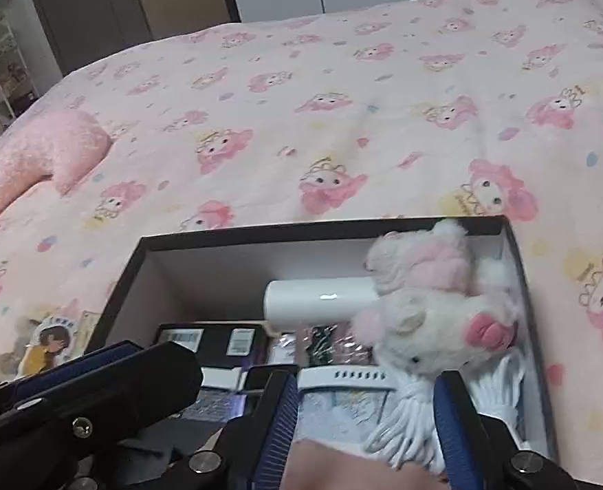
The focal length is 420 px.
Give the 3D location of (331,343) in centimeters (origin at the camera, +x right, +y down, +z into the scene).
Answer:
(2.1, 6.9, 29.3)

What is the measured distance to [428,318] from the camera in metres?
0.214

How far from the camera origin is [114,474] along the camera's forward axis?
0.844ft

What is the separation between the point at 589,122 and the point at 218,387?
0.440 m

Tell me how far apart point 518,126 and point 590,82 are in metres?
0.116

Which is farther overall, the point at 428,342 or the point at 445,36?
the point at 445,36

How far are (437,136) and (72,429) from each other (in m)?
0.489

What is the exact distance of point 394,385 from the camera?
251mm

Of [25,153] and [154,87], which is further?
[154,87]

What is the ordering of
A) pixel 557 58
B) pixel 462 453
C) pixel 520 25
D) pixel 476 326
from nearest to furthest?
pixel 462 453
pixel 476 326
pixel 557 58
pixel 520 25

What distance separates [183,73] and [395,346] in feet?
2.859

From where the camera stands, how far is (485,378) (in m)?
0.219

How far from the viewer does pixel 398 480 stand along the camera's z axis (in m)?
0.192

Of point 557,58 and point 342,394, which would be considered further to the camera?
point 557,58

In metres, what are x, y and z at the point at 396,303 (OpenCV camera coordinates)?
(0.051, 0.031, 0.222)

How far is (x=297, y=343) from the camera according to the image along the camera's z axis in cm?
30.7

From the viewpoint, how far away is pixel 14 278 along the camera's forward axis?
0.509 m

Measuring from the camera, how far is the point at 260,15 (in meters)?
1.752

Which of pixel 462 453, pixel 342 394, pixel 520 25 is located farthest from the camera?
pixel 520 25

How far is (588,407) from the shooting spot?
229 mm

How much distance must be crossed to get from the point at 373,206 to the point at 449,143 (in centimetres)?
13.1

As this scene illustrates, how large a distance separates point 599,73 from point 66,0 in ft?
9.747

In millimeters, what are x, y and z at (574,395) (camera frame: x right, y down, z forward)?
(190, 106, 241)
